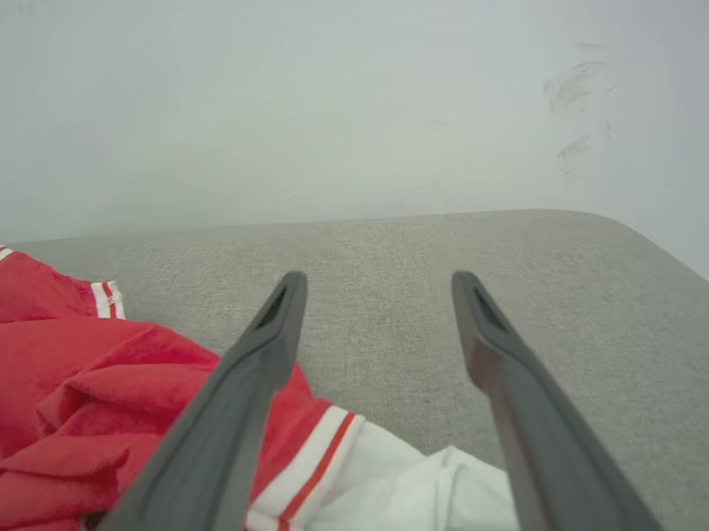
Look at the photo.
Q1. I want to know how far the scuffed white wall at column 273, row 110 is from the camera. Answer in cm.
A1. 52.2cm

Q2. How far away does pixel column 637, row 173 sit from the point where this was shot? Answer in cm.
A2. 56.7cm

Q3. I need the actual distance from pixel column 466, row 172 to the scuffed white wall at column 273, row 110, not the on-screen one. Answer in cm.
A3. 31.0cm

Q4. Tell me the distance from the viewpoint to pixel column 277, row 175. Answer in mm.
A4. 573mm

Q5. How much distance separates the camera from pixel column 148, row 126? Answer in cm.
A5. 53.5cm

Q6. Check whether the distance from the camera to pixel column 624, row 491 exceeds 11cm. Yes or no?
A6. no

